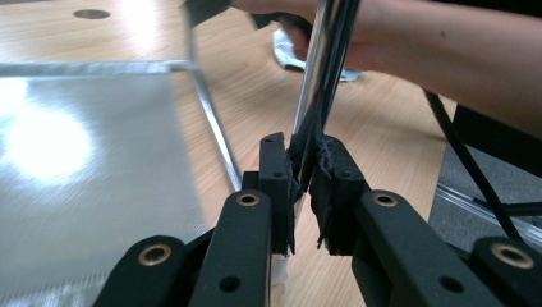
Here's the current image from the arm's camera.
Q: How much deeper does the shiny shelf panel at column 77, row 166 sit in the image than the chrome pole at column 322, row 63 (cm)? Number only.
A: 10.9
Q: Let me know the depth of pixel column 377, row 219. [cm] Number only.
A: 6.6
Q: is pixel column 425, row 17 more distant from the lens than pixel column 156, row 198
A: yes
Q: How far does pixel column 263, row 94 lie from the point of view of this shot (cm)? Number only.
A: 30.5
